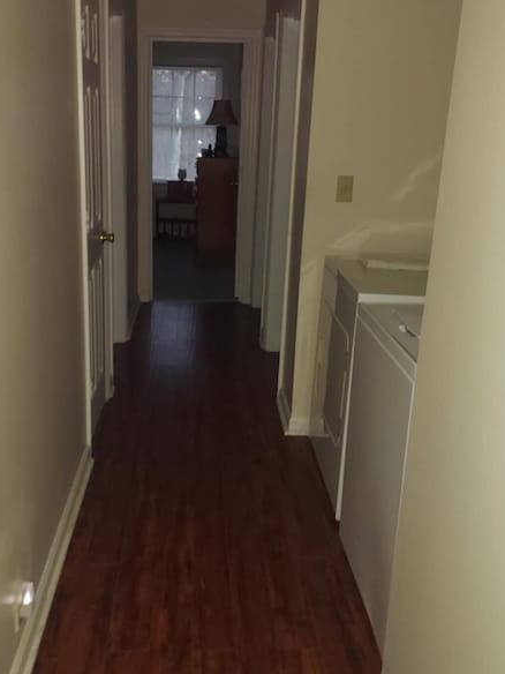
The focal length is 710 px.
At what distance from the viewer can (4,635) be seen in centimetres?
173

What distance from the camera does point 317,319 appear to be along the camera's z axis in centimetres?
326

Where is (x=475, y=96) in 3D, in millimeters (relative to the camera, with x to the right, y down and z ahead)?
(420, -454, 1355)

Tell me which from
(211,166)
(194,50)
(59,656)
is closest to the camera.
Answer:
(59,656)

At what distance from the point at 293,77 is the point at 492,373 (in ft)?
10.0

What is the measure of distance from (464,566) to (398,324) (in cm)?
98

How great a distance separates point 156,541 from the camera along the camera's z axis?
101 inches

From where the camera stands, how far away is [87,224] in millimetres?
2853

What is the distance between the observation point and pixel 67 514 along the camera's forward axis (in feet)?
8.38

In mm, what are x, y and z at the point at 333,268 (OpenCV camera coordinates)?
(343, -291, 3023)

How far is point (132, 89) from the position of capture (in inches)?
183

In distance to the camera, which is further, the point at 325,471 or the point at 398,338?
the point at 325,471

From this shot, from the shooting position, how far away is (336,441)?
275 centimetres

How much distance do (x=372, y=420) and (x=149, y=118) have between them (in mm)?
3719

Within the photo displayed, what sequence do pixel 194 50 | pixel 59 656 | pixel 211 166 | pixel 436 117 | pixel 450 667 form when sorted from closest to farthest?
1. pixel 450 667
2. pixel 59 656
3. pixel 436 117
4. pixel 211 166
5. pixel 194 50

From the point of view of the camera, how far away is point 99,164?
326cm

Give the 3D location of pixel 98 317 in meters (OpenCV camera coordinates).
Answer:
(-0.74, -0.09, 3.35)

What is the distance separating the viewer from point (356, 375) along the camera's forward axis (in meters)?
2.48

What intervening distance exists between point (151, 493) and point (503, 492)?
1933mm

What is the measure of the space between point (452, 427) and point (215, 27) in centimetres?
436

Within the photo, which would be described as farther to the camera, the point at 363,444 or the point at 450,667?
the point at 363,444

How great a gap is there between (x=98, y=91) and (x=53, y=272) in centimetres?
127

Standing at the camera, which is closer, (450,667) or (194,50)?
(450,667)
